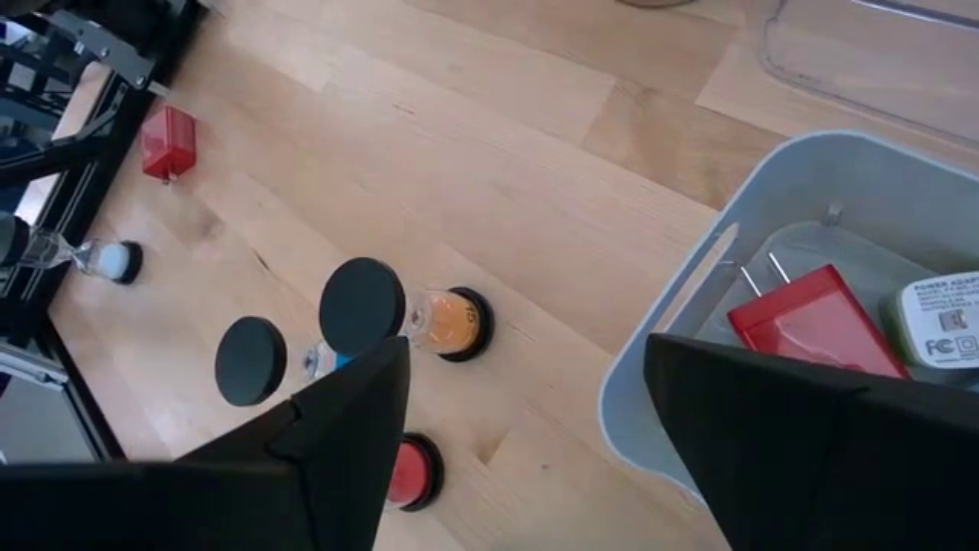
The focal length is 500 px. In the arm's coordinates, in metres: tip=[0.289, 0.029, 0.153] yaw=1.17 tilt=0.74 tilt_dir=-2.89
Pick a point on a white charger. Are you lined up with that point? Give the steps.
White charger: pixel (941, 312)
Where the gripper would land if it went straight down: (631, 367)
Gap right in the image ≈ 0.101 m
Gap up in the image ≈ 0.018 m
Image right, in the arm's axes = (cos(yaw), sin(yaw)) = (cos(1.17), sin(1.17)) = (0.390, 0.921)
Image up, in the arm's axes = (-sin(yaw), cos(yaw)) = (-0.921, 0.390)
Move = gap right × image right + gap up × image up = 0.101 × (0.390, 0.921) + 0.018 × (-0.921, 0.390) = (0.023, 0.100) m
Goal = tip + move = (0.289, 0.029) + (0.023, 0.100) = (0.312, 0.129) m
Length of the move = √(0.023² + 0.100²) = 0.103 m
Lined up (within 0.02 m)? 0.103 ≥ 0.02, so no
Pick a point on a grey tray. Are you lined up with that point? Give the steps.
Grey tray: pixel (624, 401)
Where the gripper would land if it went straight down: (631, 367)
Gap right in the image ≈ -0.006 m
Gap up in the image ≈ -0.013 m
Image right, in the arm's axes = (cos(yaw), sin(yaw)) = (cos(1.17), sin(1.17)) = (0.390, 0.921)
Image up, in the arm's axes = (-sin(yaw), cos(yaw)) = (-0.921, 0.390)
Move = gap right × image right + gap up × image up = -0.006 × (0.390, 0.921) + (-0.013) × (-0.921, 0.390) = (0.010, -0.011) m
Goal = tip + move = (0.289, 0.029) + (0.010, -0.011) = (0.299, 0.018) m
Length of the move = √(0.010² + (-0.011)²) = 0.015 m
Lined up (within 0.02 m)? 0.015 < 0.02, so yes
